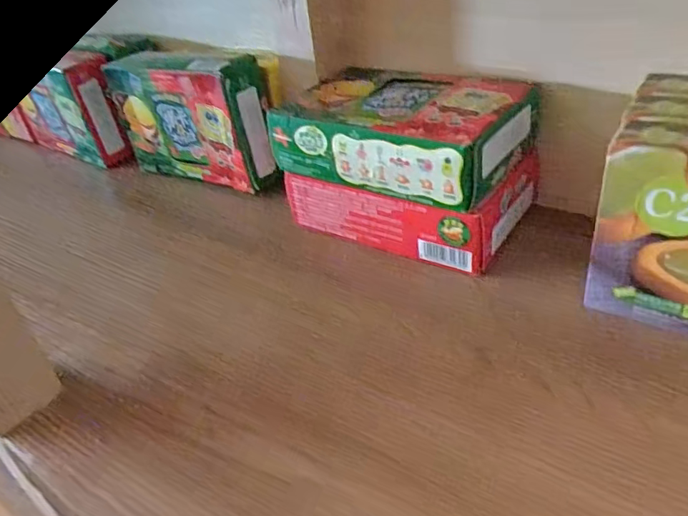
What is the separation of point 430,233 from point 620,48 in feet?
0.544

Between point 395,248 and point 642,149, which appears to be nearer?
point 642,149

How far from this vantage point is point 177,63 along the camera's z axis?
0.389 m

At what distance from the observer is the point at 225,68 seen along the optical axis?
369mm

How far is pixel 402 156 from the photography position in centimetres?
29.2

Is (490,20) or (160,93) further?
(160,93)

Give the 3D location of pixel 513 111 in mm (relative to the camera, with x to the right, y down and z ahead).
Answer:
(93, -80, 302)

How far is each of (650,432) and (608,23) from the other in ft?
0.802

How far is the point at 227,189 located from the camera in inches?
17.05

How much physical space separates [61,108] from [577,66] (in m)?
0.428

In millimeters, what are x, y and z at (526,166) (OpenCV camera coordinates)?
(110, -56, 333)

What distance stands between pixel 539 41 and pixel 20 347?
0.324m

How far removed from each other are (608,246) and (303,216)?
189 mm

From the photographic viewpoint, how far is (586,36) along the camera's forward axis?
334mm

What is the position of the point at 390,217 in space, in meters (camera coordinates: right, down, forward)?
(0.028, -0.024, 0.324)

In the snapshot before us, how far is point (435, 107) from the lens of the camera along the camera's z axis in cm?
30.9

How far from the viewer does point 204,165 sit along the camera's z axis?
0.434 m

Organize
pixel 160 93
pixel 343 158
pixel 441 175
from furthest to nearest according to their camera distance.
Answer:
pixel 160 93 → pixel 343 158 → pixel 441 175

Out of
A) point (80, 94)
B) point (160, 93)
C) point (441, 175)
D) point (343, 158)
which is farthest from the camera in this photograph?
point (80, 94)

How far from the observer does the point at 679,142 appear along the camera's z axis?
225 mm

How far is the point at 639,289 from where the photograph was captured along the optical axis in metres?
0.258

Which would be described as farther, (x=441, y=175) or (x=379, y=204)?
(x=379, y=204)

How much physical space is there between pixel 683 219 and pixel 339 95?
0.208 m
